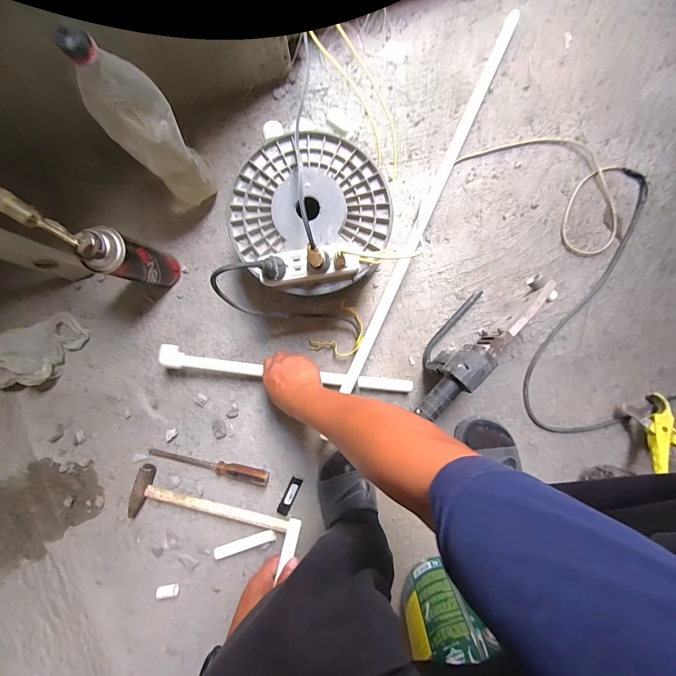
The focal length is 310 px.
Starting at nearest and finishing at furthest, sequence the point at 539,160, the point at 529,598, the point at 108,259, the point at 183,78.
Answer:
the point at 529,598, the point at 108,259, the point at 183,78, the point at 539,160

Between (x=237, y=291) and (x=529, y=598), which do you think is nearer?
(x=529, y=598)

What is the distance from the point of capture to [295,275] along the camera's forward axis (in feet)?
1.443

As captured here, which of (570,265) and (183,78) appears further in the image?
(570,265)

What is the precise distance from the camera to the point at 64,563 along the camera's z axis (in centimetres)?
62.9

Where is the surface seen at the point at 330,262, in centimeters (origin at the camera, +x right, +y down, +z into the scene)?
(-1.0, -10.5, 43.7)

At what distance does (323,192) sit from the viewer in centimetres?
46.0

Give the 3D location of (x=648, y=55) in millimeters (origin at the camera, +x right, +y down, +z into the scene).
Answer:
(606, -551, 614)

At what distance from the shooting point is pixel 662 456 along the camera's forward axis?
1.755ft

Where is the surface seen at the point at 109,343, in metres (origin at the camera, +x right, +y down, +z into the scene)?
(-0.454, 0.011, 0.627)

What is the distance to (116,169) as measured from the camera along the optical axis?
0.621 metres

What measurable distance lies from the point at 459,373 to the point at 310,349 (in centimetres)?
27.5

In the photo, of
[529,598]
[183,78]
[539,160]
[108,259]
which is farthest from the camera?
[539,160]

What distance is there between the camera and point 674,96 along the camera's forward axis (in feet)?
1.995

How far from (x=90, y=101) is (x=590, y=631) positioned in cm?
61.8

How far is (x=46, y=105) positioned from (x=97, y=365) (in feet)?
1.497

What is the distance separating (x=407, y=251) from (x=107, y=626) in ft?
3.313

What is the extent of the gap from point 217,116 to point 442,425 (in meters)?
0.737

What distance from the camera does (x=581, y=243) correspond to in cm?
60.4

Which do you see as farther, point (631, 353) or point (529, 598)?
point (631, 353)

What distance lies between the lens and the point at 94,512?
2.129ft

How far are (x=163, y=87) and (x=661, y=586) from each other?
788mm

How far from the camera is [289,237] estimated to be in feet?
1.520
